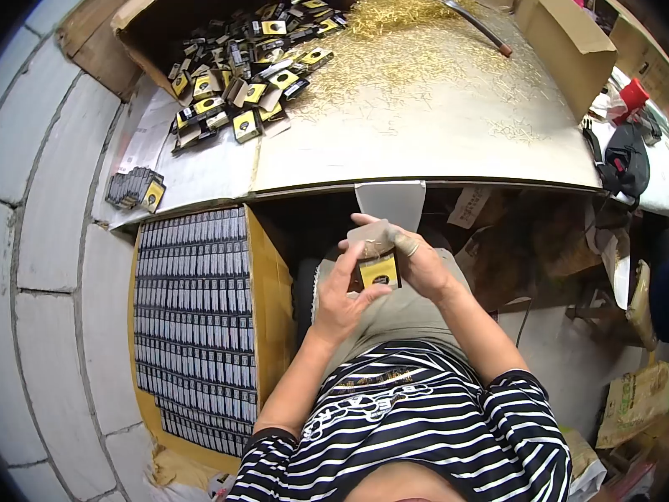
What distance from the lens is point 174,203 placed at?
48.9 cm

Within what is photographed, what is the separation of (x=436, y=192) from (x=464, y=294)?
683 mm

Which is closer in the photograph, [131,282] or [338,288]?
[338,288]

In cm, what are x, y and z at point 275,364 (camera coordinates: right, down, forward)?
(-12.2, 22.8, 47.5)

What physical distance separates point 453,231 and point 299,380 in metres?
0.717

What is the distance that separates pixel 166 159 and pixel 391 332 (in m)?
0.673

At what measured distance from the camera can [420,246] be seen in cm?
30.0

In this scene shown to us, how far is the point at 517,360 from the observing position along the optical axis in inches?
11.26

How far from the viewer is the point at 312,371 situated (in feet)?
1.112

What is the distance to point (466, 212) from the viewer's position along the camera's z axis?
0.771 metres

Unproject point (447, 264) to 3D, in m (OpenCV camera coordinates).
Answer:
(0.254, 0.029, 0.541)

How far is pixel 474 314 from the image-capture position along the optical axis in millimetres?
313

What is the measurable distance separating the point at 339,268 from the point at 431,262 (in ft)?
0.371

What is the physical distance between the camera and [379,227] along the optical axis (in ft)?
1.025

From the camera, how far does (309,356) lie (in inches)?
13.39

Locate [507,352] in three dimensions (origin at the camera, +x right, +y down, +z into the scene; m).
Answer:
(0.253, 0.147, 0.291)

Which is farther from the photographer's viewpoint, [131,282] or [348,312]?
[131,282]

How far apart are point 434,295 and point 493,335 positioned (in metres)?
0.113

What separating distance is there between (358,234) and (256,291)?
0.244 m

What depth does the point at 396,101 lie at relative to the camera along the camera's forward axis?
42.5cm
